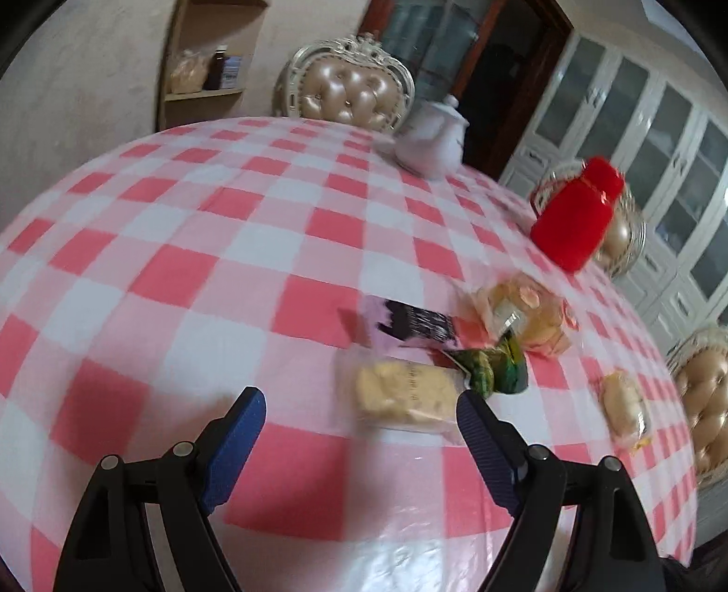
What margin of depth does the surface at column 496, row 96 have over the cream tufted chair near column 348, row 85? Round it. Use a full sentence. The surface at column 496, row 96 sits deeper in the scene than the cream tufted chair near column 348, row 85, by 36 in.
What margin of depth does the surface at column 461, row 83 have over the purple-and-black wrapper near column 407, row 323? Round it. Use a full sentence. The surface at column 461, row 83 sits deeper in the scene than the purple-and-black wrapper near column 407, row 323, by 49 in.
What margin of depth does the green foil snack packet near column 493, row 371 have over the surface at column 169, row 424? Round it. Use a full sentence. The green foil snack packet near column 493, row 371 sits deeper in the scene than the surface at column 169, row 424, by 3 in.
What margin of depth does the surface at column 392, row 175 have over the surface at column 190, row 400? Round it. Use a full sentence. The surface at column 392, row 175 sits deeper in the scene than the surface at column 190, row 400, by 14 in.
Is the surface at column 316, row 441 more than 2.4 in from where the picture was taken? yes
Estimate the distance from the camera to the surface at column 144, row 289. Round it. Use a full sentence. Measured from the camera, the surface at column 144, row 289 is 6 in away.
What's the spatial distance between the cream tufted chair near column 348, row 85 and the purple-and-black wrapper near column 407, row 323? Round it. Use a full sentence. The estimated distance from the purple-and-black wrapper near column 407, row 323 to the cream tufted chair near column 348, row 85 is 47 in.
